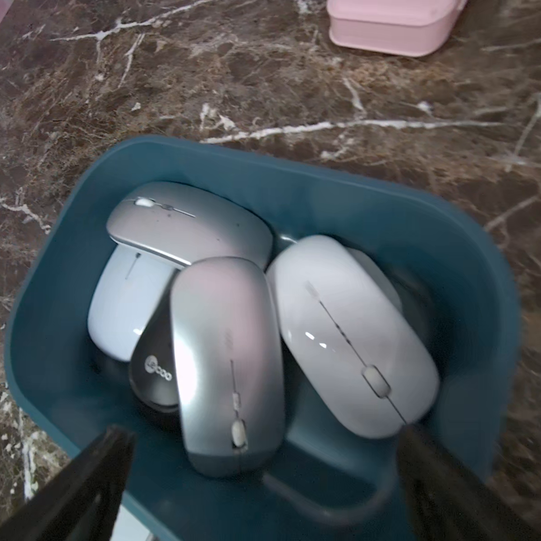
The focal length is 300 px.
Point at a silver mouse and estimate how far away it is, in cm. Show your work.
Location: (224, 316)
Edges: (175, 371), (281, 361)
Size in the image = sqrt((281 - 175)**2 + (371 - 361)**2) = 106 px
Real size ~ 5.6 cm
Distance from the camera = focal length * real size / size in the image = 300 * 5.6 / 106 = 15.8 cm
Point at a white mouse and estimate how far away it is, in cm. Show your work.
Location: (359, 352)
Edges: (302, 369), (393, 304)
Size in the image = sqrt((393 - 302)**2 + (369 - 304)**2) = 112 px
Real size ~ 5.6 cm
Distance from the camera = focal length * real size / size in the image = 300 * 5.6 / 112 = 15.0 cm
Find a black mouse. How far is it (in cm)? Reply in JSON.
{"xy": [152, 361], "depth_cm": 18.6}
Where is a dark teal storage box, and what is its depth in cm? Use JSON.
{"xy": [401, 224], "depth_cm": 14.7}
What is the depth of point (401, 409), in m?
0.149
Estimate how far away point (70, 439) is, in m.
0.150
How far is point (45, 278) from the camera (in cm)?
19.8
